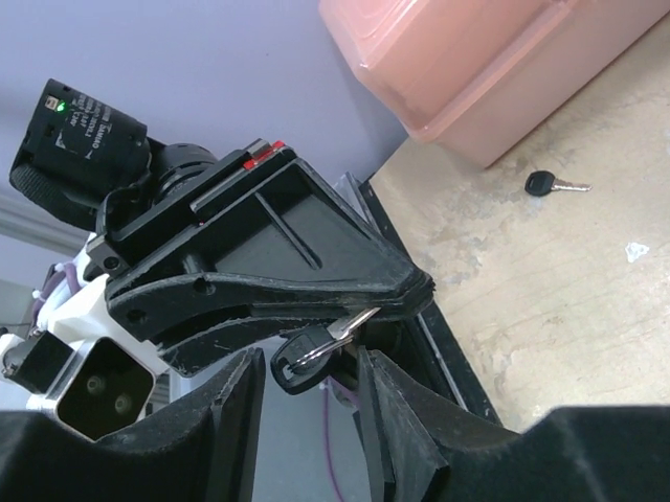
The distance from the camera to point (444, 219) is 0.556 m.
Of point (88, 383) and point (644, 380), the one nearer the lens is point (88, 383).
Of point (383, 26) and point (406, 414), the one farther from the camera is point (383, 26).
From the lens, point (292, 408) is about 0.634 m away.
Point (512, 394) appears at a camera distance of 0.421 m.
